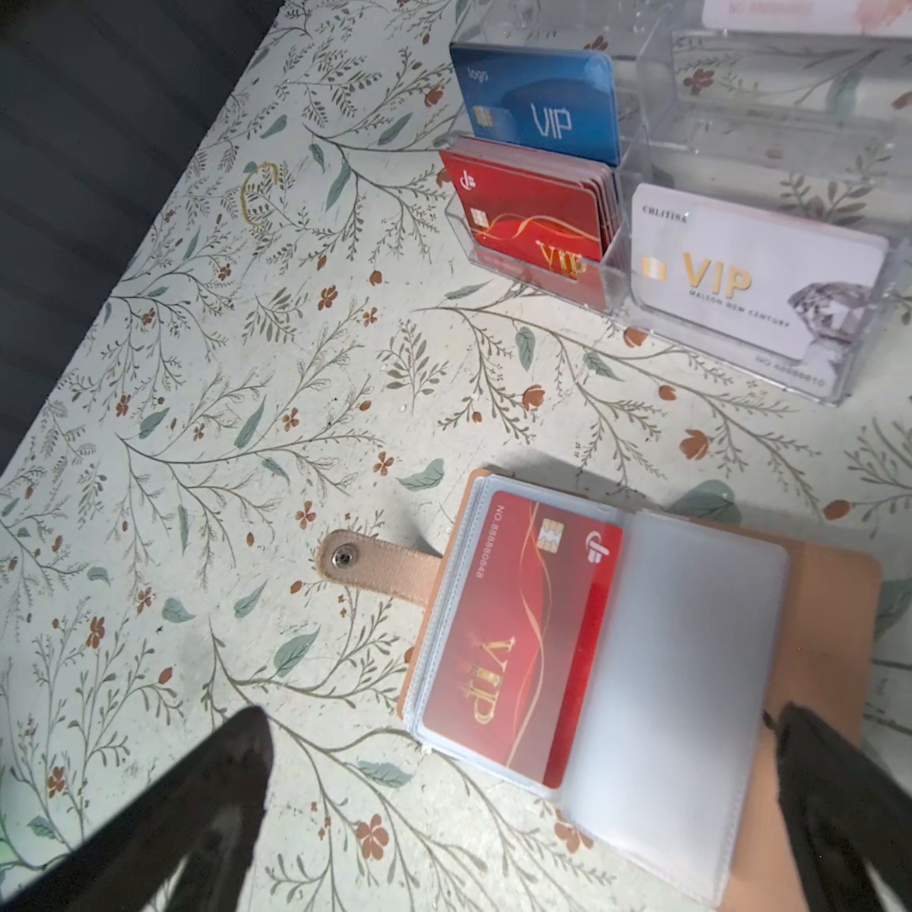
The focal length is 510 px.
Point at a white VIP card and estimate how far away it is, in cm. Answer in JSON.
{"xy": [767, 277], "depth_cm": 17.2}
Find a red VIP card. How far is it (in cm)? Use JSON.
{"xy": [509, 685], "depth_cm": 18.4}
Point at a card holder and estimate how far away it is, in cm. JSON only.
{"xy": [732, 869], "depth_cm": 14.5}
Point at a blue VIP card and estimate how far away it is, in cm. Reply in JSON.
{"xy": [539, 96], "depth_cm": 20.6}
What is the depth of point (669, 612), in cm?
16.7
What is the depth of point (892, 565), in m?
0.165
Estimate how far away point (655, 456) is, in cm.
20.9
